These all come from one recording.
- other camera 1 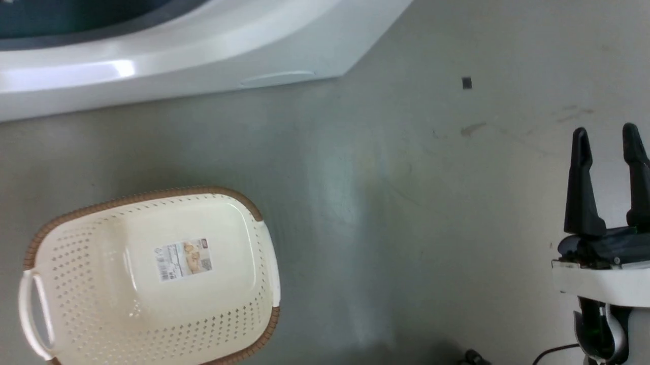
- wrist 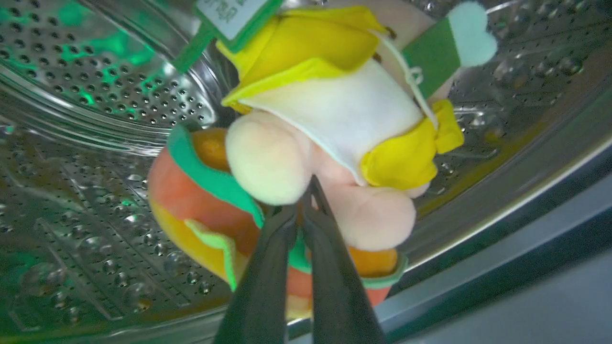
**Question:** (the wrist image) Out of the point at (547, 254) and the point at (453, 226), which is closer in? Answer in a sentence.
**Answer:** The point at (547, 254) is nearer the lens.

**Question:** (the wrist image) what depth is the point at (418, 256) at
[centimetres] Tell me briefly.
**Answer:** Roughly 15.0 centimetres.

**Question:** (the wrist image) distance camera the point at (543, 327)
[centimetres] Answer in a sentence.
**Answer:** That's 10.0 centimetres.

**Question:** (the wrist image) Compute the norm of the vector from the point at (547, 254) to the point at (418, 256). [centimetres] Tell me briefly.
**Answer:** About 6.3 centimetres, straight-line.

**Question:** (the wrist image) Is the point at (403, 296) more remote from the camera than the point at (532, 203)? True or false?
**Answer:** True

